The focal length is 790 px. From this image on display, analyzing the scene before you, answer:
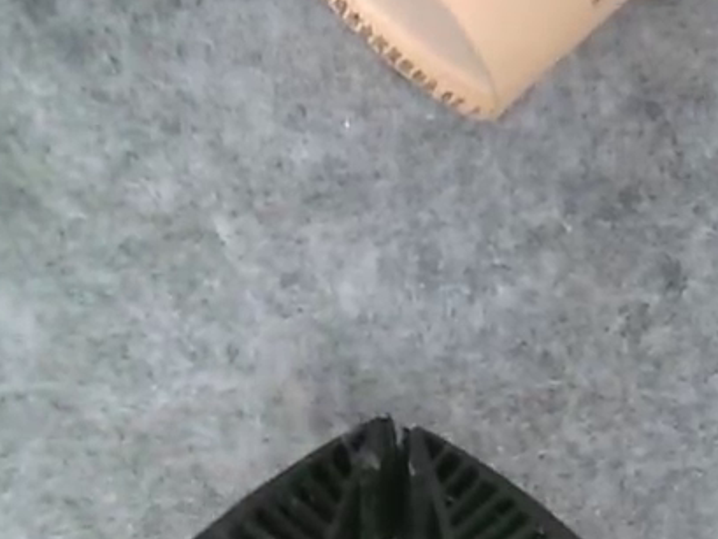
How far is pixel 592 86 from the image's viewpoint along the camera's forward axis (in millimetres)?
144

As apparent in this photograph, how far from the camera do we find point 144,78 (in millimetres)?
141

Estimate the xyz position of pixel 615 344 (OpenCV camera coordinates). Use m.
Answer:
(0.046, 0.013, 0.138)

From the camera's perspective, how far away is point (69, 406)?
132mm

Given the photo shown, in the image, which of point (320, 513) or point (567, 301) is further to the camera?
point (567, 301)

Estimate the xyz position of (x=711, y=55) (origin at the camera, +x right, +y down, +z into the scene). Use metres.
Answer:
(0.066, -0.041, 0.146)

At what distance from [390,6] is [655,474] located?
95 millimetres

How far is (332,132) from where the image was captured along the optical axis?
14.1cm

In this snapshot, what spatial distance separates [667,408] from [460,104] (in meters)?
0.065

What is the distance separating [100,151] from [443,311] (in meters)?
0.062

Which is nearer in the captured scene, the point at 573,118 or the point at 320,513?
the point at 320,513

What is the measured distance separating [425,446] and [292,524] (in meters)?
0.027

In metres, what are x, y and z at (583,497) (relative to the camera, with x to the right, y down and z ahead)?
(0.039, 0.040, 0.134)

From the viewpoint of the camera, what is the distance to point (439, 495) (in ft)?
0.357

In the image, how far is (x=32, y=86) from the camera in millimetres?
140

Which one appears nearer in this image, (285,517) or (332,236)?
(285,517)

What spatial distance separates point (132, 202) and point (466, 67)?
5.9 centimetres

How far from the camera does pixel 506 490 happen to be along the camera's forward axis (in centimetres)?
10.8

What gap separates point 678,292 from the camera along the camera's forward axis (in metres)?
0.139

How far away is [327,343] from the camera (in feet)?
0.443
